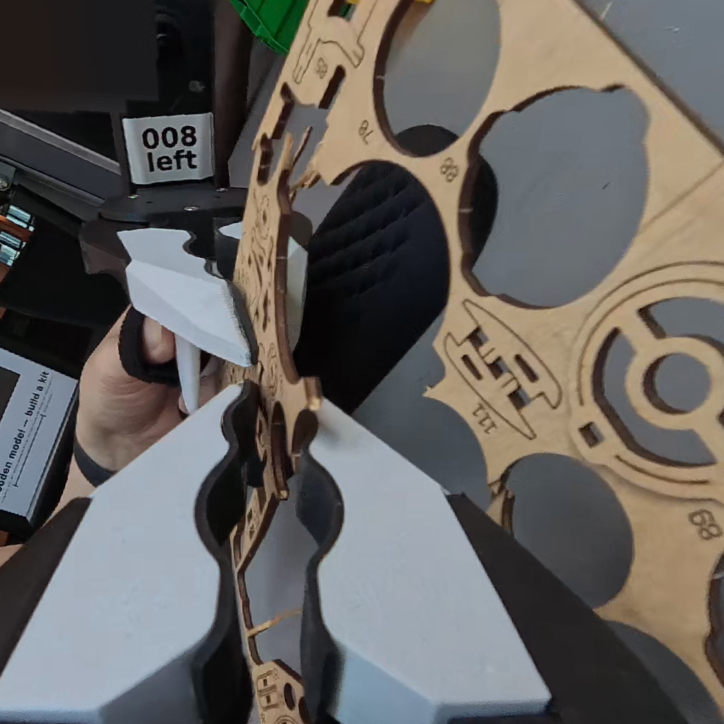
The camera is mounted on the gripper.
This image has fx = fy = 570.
which nearer the surface at (618, 698) vs the surface at (671, 365):
the surface at (618, 698)
the surface at (348, 641) depth estimate:
7 centimetres
estimated depth of the surface at (650, 49):
20 centimetres
distance camera to the surface at (688, 525):
7 centimetres
depth of the surface at (326, 698):
7 centimetres
Distance (the surface at (618, 698), the surface at (650, 49)):
20 centimetres
